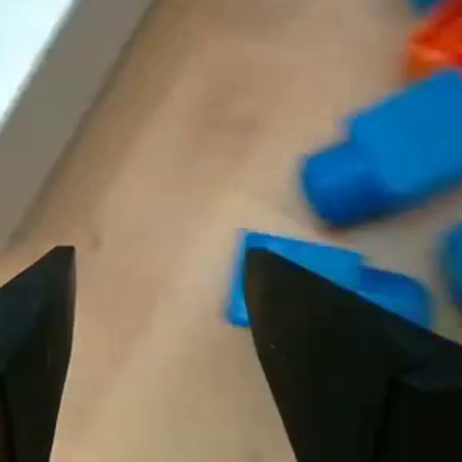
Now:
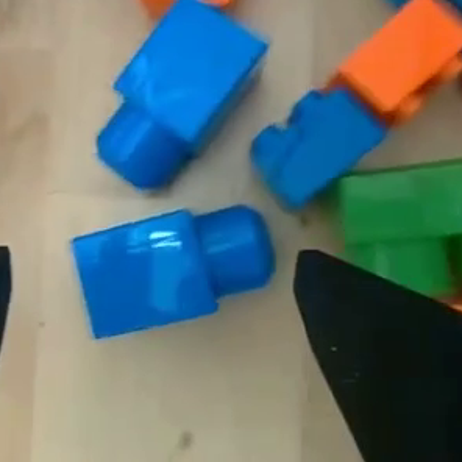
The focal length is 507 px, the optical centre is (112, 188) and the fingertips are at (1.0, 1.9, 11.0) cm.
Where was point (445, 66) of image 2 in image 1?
out of view
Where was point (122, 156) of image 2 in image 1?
[321, 183]
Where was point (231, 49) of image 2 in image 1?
out of view
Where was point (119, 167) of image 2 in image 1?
[312, 191]
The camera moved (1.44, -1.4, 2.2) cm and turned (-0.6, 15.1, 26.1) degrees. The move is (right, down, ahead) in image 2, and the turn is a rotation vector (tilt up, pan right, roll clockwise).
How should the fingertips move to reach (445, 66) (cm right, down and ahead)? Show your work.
Same point in image 1: out of view, so can't triangulate
Depth ~ 14.2 cm
Right of the camera ~ 9.5 cm
Down from the camera ~ -3.5 cm
Offset = (right, down, depth) - fingertips = (9.5, -3.5, 14.2) - (1.0, 1.9, 11.0) = (8.5, -5.4, 3.2) cm
Would the fingertips close on that exact spot? no
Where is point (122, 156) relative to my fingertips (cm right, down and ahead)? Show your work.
Same point in image 1: (321, 183)
Lens distortion: small
Corrected for the turn = (321, 183) rotated by (0.6, -15.1, -26.1) degrees = (159, 122)
Shift in x = 159 - 122 = 37 px
Pixels from centre = 159 - 112 = 47 px
Depth = (focal length * move right - pixels from centre * move ahead) / shift = (507 * 1.44 - 47 * 2.2) / 37 = (730.08 - 103.4) / 37 = 626.68 / 37 = 16.9 cm
Right of the camera = (x - centre x) * depth / focal length = (122 - 112) * 16.9 / 507 = 0.3 cm
Down from the camera = (y - centre y) * depth / focal length = (156 - 188) * 16.9 / 507 = -1.1 cm
Offset = (right, down, depth) - fingertips = (0.3, -1.1, 16.9) - (1.0, 1.9, 11.0) = (-0.7, -3.0, 5.9) cm
Would the fingertips close on that exact spot? no
